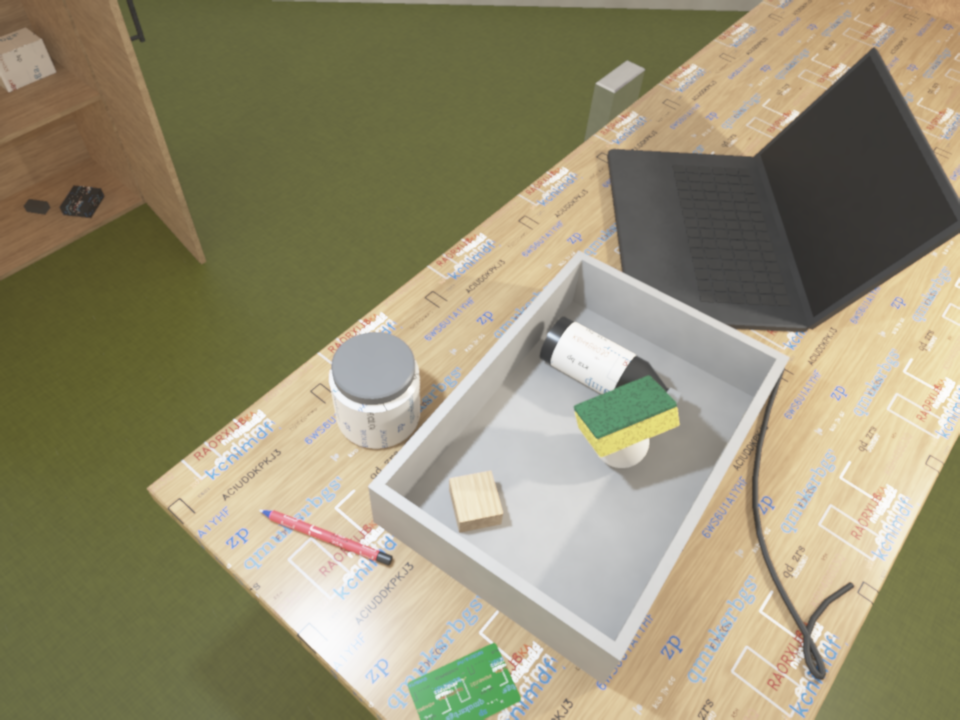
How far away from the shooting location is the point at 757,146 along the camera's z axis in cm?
113.3

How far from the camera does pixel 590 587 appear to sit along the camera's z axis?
0.70 m

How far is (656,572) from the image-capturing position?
25.19 inches

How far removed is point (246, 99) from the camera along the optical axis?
225.1 centimetres

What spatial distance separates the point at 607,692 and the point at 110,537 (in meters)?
1.11

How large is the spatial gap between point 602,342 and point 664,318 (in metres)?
0.09

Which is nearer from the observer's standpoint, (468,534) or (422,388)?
(468,534)

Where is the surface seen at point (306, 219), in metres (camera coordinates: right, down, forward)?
(-0.454, -0.368, 1.952)

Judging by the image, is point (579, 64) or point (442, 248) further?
point (579, 64)

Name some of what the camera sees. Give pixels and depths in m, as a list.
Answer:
- jar (375,389): 0.714 m
- laptop (789,210): 0.996 m

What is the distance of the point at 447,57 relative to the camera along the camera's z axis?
8.019 ft

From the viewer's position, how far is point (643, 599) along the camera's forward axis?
2.050 ft

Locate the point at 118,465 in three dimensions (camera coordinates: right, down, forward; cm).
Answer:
(-72.6, 21.2, 149.8)

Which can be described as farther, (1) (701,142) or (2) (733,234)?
(1) (701,142)

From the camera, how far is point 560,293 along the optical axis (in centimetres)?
85.7

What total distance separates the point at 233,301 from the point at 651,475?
4.198ft

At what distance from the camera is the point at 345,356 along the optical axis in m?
0.74

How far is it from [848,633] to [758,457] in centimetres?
18.7
